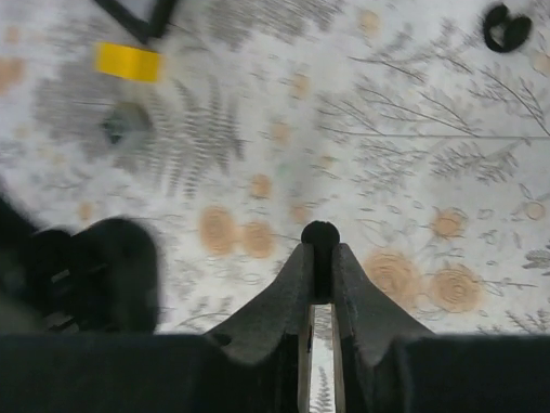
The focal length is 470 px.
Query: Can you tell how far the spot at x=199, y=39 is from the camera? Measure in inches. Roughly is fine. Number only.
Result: 14
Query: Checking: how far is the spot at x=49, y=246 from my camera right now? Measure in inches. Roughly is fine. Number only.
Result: 7
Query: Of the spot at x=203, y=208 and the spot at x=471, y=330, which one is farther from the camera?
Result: spot at x=203, y=208
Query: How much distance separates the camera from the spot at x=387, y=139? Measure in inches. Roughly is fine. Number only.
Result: 11
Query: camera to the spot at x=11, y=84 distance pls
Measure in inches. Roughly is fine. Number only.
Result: 21
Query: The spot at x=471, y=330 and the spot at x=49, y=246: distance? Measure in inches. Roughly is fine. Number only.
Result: 9
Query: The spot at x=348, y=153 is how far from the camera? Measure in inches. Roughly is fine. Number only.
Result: 12
